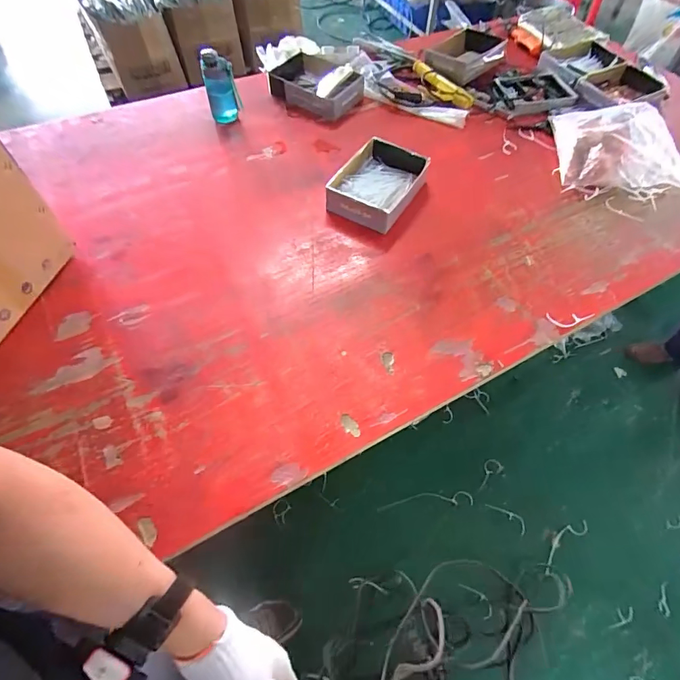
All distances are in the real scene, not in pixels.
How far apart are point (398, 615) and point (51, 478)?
1153 mm

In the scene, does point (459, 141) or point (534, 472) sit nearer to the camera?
point (459, 141)

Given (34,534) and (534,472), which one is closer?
(34,534)

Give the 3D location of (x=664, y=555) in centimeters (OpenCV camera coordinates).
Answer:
(105.2, 69.7, 133.6)

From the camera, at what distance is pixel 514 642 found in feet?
3.836

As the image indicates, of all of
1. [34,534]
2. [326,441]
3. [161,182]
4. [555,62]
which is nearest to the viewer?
[34,534]

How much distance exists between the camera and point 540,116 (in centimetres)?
128.3

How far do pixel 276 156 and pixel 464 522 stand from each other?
1.281 meters

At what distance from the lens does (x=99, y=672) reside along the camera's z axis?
391 mm

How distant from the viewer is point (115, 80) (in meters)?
2.300

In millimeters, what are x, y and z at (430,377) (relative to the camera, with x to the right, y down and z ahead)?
(173, 71, 800)

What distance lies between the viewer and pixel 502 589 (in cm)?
126.8

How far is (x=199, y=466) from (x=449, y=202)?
0.839 meters

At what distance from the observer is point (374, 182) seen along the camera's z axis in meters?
1.075

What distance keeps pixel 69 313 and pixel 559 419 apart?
158.6 centimetres

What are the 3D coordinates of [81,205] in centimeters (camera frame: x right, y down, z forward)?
(-59.9, -31.5, 100.5)

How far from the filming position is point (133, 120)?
1.212 meters

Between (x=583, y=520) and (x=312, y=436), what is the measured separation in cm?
116.8

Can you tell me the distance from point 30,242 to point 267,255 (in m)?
0.455

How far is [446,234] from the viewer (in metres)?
1.017

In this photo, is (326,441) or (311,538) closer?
(326,441)

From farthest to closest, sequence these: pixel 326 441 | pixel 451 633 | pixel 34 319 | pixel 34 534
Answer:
pixel 451 633
pixel 34 319
pixel 326 441
pixel 34 534

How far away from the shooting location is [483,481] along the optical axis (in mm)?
1467
